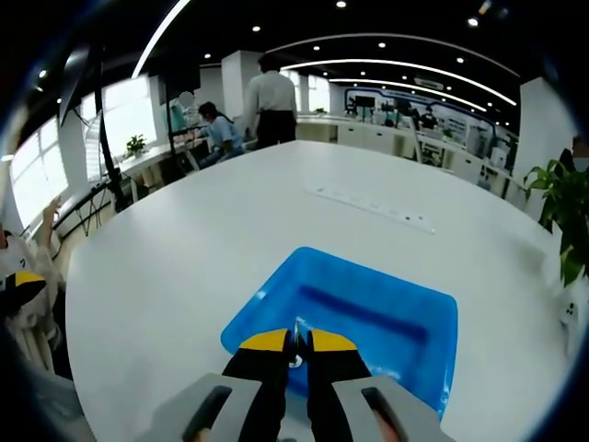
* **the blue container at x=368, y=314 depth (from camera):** 17.9 cm
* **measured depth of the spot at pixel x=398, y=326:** 16.4 cm
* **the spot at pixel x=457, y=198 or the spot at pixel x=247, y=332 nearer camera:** the spot at pixel x=247, y=332
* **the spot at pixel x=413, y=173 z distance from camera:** 57.0 cm
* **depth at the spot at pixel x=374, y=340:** 15.8 cm
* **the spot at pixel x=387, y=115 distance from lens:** 403.3 cm
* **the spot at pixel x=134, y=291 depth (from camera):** 19.9 cm
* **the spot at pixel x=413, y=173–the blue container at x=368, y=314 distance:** 59.5 cm
